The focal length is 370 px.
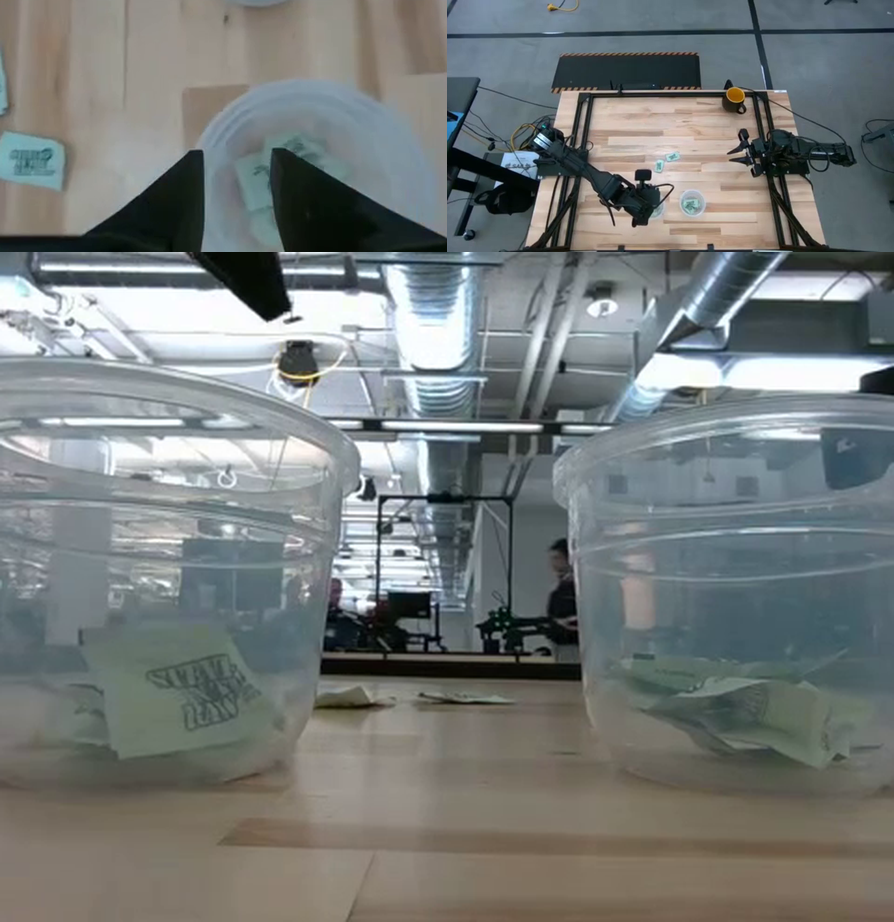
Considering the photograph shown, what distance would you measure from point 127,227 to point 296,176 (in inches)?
1.65

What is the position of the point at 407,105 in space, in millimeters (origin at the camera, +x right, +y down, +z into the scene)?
(120, -14, 247)

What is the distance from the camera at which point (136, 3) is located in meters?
0.274

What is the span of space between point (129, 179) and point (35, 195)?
0.073 meters

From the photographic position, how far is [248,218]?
0.182 m

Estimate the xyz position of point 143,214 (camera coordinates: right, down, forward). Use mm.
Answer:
(-14, 16, 67)

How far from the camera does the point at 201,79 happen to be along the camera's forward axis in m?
0.264

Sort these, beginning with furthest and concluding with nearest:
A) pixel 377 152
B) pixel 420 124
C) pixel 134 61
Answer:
pixel 134 61 > pixel 420 124 > pixel 377 152

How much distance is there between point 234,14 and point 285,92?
4.61 inches

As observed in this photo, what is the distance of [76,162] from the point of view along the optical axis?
0.268 m

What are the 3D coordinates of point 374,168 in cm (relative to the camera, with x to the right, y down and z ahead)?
(6.7, 1.9, 17.1)

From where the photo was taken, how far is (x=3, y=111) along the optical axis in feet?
0.902

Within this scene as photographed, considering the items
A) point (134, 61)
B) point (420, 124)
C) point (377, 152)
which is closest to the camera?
point (377, 152)

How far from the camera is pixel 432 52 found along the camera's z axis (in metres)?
0.249

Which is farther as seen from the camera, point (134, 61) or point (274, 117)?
point (134, 61)

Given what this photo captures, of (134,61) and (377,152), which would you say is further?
(134,61)

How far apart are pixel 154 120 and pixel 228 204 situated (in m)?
0.108

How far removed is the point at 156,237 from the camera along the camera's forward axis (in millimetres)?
59

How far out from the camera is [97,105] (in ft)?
0.885

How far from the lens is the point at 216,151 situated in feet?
0.576

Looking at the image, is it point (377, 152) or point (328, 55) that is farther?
point (328, 55)

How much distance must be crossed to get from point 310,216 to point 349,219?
0.012m

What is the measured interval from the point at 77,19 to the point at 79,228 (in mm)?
155
